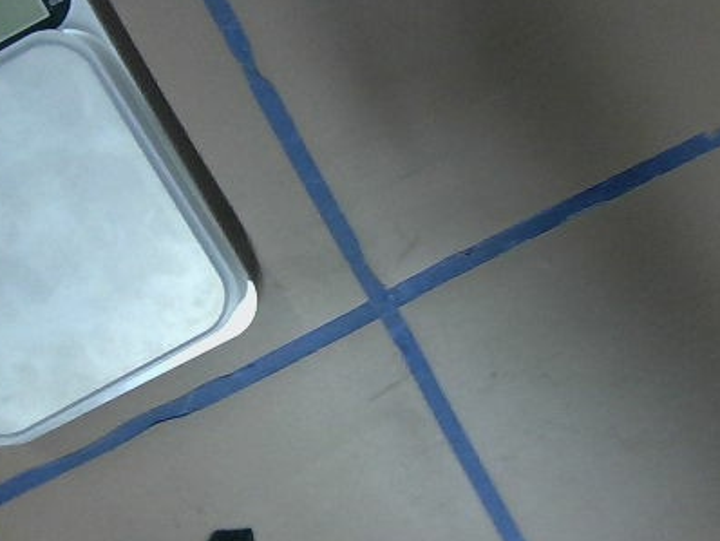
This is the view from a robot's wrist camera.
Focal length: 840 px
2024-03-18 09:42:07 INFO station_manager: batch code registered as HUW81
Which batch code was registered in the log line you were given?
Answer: The registered batch code is HUW81.
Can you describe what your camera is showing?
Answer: I see a flat brownish surface with two strips of blue tape crossing on it, and part of a digital scale with a pale, silvery platform on the left.
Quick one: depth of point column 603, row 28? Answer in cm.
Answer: about 37.7 centimeters
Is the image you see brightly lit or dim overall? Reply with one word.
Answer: Dim
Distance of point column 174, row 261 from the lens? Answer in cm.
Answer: about 37.2 centimeters
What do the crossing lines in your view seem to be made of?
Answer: Blue adhesive tape
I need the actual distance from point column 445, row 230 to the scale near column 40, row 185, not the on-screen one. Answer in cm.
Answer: about 17.9 centimeters
